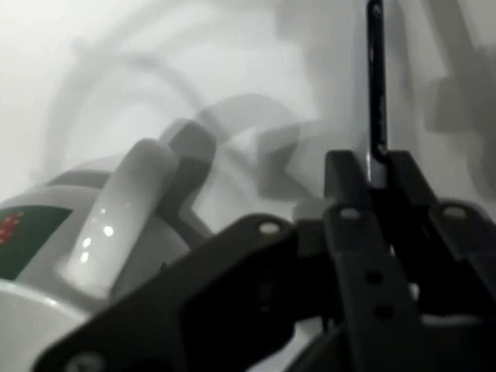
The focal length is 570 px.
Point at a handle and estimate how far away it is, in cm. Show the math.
Position in the image: (142, 177)
Endpoints: (79, 290), (159, 141)
Span in pixels = sqrt((159 - 79)^2 + (290 - 141)^2) = 169 px
Physical span: about 5.4 cm
Depth = focal length * physical span / span in pixels = 570 * 5.4 / 169 = 18.2 cm
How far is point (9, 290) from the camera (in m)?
0.17
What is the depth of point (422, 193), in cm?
14.1
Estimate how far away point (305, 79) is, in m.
0.23
